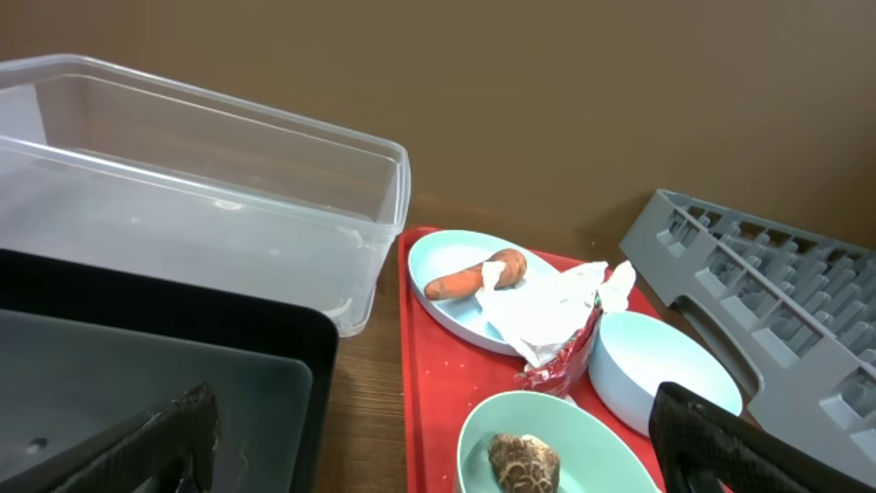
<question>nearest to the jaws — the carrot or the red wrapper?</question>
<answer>red wrapper</answer>
